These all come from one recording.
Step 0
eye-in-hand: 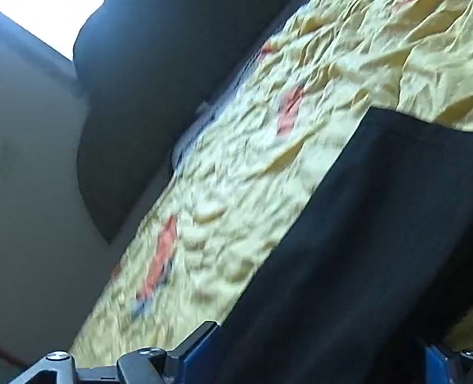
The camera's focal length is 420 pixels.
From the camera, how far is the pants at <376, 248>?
0.150 metres
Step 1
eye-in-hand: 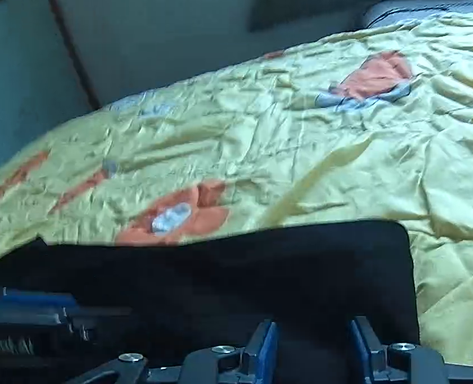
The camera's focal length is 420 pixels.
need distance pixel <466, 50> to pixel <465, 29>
0.133 metres
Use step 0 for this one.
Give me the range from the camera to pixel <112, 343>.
0.512 metres
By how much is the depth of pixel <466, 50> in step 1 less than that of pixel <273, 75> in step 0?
0.163 metres
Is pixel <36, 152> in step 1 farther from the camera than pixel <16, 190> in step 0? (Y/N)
N
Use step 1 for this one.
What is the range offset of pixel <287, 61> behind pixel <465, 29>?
0.117 metres
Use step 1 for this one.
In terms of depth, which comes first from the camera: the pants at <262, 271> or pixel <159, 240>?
The pants at <262, 271>
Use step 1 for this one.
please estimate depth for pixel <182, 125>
0.517 metres
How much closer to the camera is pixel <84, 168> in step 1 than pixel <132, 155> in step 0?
0.944 metres
